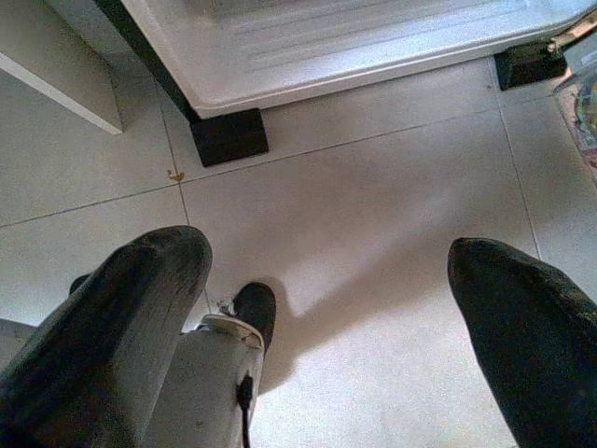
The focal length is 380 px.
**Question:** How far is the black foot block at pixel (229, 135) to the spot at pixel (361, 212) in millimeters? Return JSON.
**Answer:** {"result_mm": 257}

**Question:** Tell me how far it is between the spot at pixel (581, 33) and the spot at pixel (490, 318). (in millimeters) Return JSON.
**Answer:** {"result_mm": 759}

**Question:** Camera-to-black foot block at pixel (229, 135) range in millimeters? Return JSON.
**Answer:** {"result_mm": 618}

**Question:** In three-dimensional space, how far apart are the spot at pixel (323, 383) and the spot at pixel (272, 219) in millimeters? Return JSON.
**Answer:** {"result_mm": 284}

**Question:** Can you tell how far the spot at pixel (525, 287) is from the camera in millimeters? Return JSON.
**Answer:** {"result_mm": 72}

